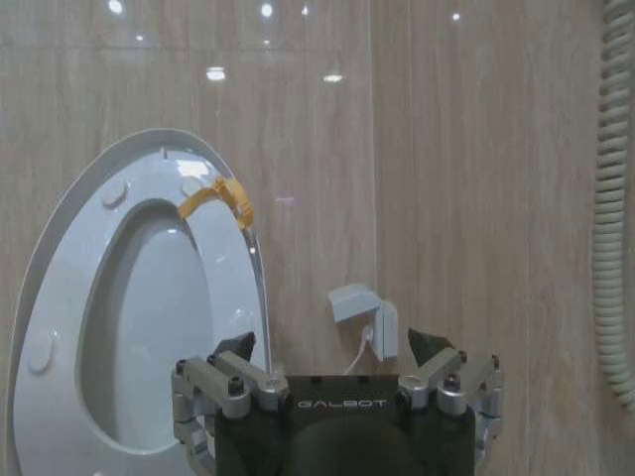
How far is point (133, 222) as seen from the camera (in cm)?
54.7

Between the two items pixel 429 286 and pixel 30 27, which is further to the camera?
pixel 30 27

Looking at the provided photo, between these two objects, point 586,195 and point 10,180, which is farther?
point 10,180

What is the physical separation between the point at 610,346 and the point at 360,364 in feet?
2.149

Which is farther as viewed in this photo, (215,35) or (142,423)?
(215,35)

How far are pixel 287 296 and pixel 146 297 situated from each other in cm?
37.3

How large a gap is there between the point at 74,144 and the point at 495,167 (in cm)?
91.2

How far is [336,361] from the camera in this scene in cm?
87.8

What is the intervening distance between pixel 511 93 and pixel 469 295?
21.6cm

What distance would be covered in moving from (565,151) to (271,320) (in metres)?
0.692

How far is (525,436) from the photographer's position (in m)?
0.380

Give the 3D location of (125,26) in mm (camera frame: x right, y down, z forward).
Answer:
(-480, -403, 785)

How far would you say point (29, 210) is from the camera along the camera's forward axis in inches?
30.37

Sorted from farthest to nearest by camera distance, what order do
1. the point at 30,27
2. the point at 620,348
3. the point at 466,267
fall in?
1. the point at 30,27
2. the point at 466,267
3. the point at 620,348

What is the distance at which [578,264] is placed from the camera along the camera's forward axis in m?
0.307

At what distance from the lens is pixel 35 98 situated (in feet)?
2.512

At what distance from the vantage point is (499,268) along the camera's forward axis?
16.33 inches

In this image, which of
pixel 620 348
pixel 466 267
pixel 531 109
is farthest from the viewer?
pixel 466 267

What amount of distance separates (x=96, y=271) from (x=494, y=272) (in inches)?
23.45

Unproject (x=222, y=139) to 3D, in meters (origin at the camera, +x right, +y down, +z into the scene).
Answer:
(-0.250, -0.201, 0.824)

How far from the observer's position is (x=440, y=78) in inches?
21.49

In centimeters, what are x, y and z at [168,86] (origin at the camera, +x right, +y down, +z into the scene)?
(-38.1, -29.6, 80.1)

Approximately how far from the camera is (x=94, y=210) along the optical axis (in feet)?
1.742
